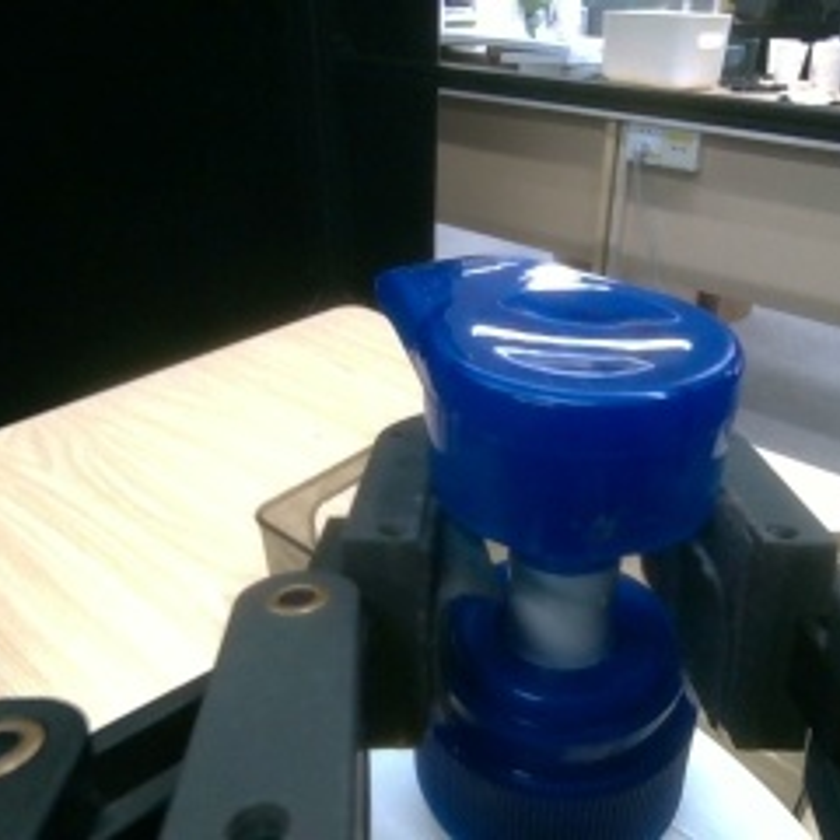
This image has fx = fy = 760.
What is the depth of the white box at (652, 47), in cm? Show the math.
Actual size ≈ 27.3 cm
Endpoints: (602, 44), (724, 53)
Size in the image = sqrt((724 - 602)^2 + (53 - 44)^2) = 122 px
Distance from the camera = focal length * actual size / size in the image = 760 * 27.3 / 122 = 170.1 cm
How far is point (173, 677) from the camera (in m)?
0.377
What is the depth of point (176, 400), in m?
0.622
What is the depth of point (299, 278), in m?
1.690
